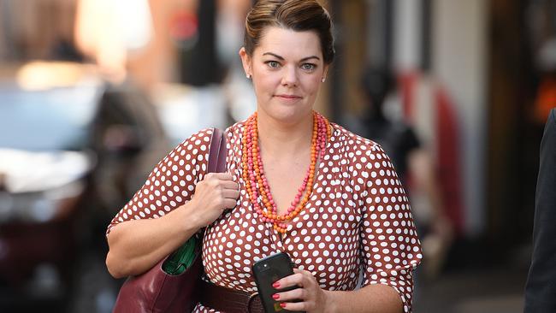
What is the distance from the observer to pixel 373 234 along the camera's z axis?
652 cm

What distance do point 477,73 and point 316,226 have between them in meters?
14.5

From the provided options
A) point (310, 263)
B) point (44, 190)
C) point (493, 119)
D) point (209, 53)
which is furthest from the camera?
point (209, 53)

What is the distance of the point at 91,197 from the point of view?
1505cm

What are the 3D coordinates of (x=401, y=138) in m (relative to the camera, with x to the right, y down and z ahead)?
(0.77, -0.11, 13.97)

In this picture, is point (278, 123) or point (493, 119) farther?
point (493, 119)

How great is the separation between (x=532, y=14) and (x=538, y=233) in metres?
14.6

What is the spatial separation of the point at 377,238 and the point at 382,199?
115mm

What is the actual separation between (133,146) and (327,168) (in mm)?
9749

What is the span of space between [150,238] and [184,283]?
0.56ft

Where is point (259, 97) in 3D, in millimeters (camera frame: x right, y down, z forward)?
(-54, -172, 6602)

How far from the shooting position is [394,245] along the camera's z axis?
656 centimetres

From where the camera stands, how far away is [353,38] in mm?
31156

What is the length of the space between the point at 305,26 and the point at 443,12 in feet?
48.8

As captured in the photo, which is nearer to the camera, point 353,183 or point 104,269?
point 353,183

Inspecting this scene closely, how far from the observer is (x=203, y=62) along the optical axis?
2650cm

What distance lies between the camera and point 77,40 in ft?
179

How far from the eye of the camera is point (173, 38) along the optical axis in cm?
6131

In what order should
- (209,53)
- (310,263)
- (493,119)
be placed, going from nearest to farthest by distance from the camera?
(310,263), (493,119), (209,53)

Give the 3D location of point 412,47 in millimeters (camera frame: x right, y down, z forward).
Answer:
(1418, -1148, 23672)

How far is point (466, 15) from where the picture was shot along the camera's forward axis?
819 inches

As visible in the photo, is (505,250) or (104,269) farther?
(505,250)

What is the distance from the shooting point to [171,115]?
85.9 ft
